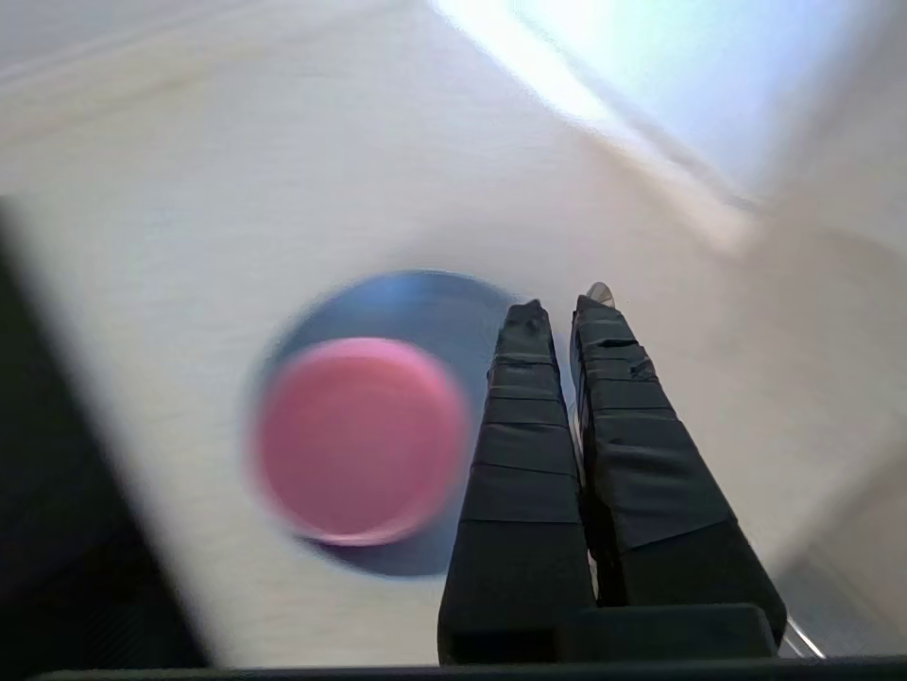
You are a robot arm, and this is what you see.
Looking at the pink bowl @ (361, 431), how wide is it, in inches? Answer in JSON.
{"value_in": 4.6}
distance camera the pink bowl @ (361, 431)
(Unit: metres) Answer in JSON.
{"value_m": 0.366}
